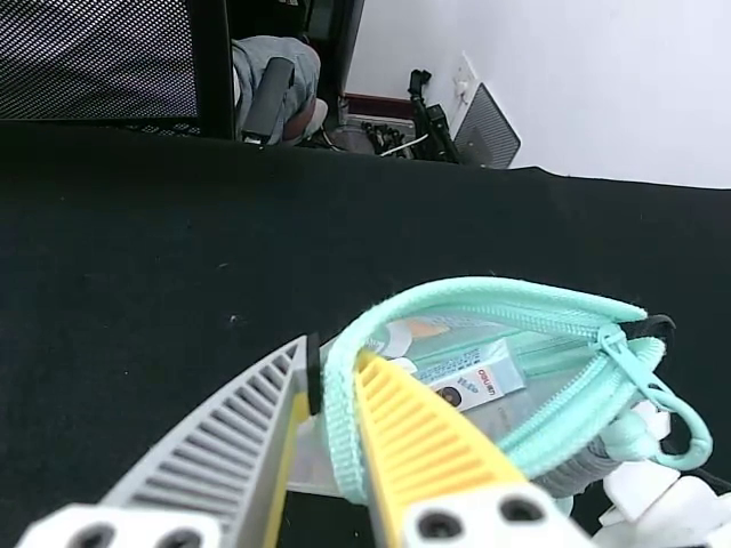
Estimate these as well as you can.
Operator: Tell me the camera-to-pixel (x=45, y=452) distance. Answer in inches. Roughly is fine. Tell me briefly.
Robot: I'd say 11 inches.
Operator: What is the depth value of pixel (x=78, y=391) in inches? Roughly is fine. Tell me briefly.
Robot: Around 11 inches.
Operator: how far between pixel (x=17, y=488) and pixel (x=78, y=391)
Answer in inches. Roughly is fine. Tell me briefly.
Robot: About 2 inches.
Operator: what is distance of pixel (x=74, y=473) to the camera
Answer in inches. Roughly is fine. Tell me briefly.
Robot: Maybe 10 inches.
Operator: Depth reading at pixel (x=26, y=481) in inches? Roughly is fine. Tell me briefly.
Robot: That's 10 inches.
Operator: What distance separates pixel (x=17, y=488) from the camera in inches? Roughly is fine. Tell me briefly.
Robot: Approximately 10 inches.
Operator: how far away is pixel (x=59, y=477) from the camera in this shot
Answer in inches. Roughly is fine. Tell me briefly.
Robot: 10 inches.
